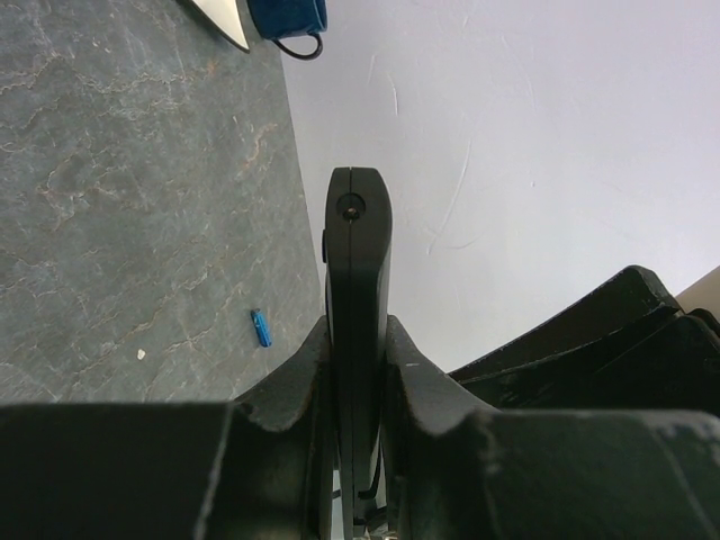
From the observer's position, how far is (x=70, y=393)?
0.719ft

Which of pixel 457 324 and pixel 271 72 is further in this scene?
pixel 457 324

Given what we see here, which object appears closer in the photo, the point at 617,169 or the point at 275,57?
the point at 275,57

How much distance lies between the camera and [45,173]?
0.221 m

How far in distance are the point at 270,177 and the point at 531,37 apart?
17.98 inches

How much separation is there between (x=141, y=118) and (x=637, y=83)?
27.43 inches

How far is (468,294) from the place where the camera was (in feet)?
2.501

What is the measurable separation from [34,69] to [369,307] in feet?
0.791

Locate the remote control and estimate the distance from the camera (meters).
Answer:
(357, 258), 0.085 meters

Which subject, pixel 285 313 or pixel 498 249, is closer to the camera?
pixel 285 313

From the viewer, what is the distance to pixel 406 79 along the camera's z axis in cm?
69.5

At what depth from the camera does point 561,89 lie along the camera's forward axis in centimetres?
67.9

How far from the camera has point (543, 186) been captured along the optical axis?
711mm

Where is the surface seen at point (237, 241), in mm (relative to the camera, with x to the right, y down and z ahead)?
(-128, -30, 439)

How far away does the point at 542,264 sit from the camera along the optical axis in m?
0.739

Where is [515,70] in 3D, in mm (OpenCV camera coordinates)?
(231, -312, 680)

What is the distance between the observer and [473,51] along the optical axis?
680 millimetres

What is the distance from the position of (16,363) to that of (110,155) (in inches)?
5.36
